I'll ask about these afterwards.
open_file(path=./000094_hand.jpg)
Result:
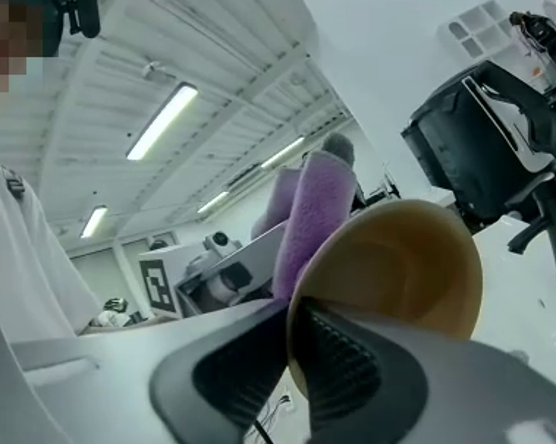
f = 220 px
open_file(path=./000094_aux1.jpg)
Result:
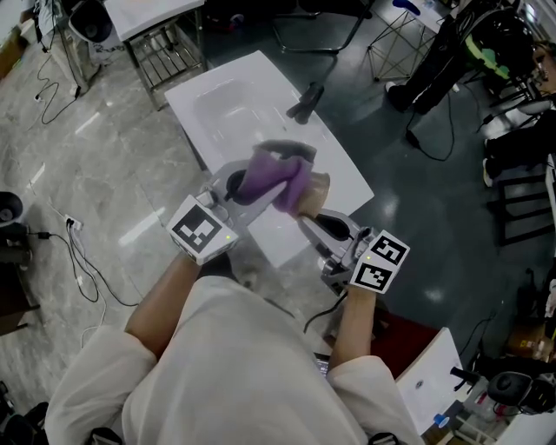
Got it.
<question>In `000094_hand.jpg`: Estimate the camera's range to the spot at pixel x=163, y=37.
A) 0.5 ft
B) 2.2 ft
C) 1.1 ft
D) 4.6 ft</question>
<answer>D</answer>
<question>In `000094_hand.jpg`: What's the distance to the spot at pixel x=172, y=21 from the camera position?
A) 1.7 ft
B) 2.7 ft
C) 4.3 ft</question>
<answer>C</answer>
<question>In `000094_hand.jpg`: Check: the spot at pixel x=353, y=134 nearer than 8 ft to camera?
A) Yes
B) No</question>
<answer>B</answer>
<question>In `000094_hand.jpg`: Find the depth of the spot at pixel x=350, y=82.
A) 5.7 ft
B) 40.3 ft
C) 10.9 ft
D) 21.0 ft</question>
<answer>A</answer>
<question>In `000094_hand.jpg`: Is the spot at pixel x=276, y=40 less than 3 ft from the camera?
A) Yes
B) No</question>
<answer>B</answer>
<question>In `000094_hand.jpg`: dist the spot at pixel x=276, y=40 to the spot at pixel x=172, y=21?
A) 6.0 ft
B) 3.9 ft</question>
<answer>B</answer>
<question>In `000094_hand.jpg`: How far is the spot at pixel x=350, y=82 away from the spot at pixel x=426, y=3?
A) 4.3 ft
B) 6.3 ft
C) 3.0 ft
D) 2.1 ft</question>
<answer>B</answer>
